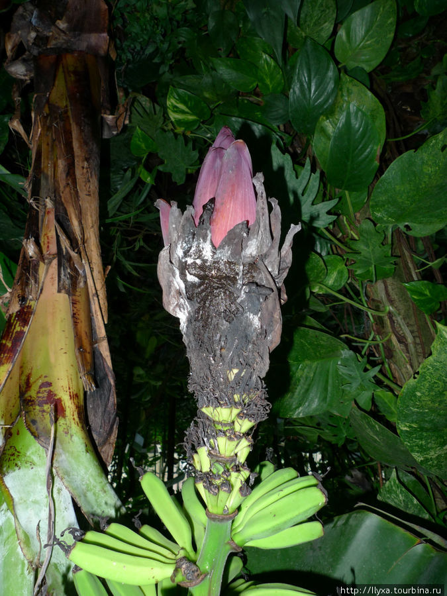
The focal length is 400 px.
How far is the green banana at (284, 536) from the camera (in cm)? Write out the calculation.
Endpoints: (244, 546), (319, 521)
True span ~ 8.4 cm
Span in pixels = sqrt((319 - 244)**2 + (546 - 521)**2) = 79 px
Distance = focal length * true span / span in pixels = 400 * 8.4 / 79 = 42.5 cm
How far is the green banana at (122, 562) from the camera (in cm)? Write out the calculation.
Endpoints: (70, 552), (169, 577)
True span ~ 9.6 cm
Span in pixels = sqrt((169 - 70)**2 + (577 - 552)**2) = 102 px
Distance = focal length * true span / span in pixels = 400 * 9.6 / 102 = 37.6 cm
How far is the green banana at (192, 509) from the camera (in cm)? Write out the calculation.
Endpoints: (184, 481), (203, 541)
True span ~ 7.6 cm
Span in pixels = sqrt((203 - 184)**2 + (541 - 481)**2) = 63 px
Distance = focal length * true span / span in pixels = 400 * 7.6 / 63 = 48.3 cm
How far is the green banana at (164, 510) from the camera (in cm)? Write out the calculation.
Endpoints: (143, 474), (195, 555)
True span ~ 10.9 cm
Span in pixels = sqrt((195 - 143)**2 + (555 - 474)**2) = 96 px
Distance = focal length * true span / span in pixels = 400 * 10.9 / 96 = 45.4 cm
